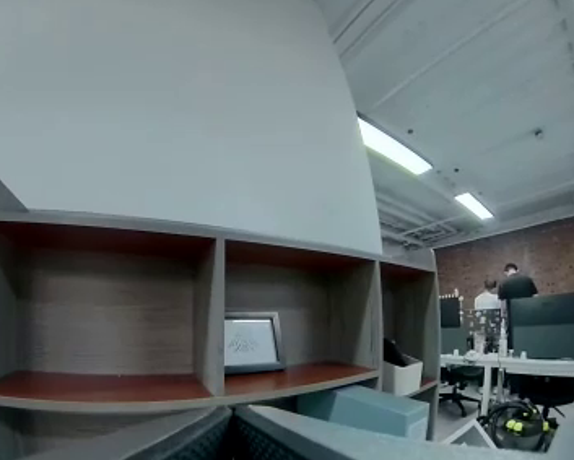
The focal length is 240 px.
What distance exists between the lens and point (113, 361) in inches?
10.69

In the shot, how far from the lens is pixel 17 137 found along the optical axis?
0.955ft

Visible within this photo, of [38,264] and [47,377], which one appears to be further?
[38,264]

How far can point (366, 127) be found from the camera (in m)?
1.78

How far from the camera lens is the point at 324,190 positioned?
661 millimetres

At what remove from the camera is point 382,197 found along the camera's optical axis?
352.7 cm

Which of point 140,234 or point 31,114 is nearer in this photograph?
point 140,234

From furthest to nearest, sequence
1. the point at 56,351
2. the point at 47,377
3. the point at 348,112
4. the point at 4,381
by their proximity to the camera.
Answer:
the point at 348,112 → the point at 56,351 → the point at 47,377 → the point at 4,381

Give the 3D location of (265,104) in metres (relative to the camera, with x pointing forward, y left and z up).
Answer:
(0.650, 0.045, 0.335)

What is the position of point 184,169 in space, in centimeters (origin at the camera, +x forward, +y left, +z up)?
(45.9, 19.4, 12.5)

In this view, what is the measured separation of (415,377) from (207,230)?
50.4cm

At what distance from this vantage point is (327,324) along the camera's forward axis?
1.710ft

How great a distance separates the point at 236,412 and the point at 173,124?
543 mm

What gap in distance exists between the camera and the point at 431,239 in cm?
513.4

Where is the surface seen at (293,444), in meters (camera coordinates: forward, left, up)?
(0.062, -0.006, -0.068)

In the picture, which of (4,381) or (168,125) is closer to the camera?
(4,381)

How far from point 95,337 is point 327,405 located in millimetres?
396

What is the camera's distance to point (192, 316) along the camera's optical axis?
0.37 metres

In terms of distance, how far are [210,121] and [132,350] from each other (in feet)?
1.64

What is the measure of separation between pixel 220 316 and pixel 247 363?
0.493 feet

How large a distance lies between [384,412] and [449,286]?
5583 mm

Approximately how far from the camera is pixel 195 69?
0.57 meters

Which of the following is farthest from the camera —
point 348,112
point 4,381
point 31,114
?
point 348,112
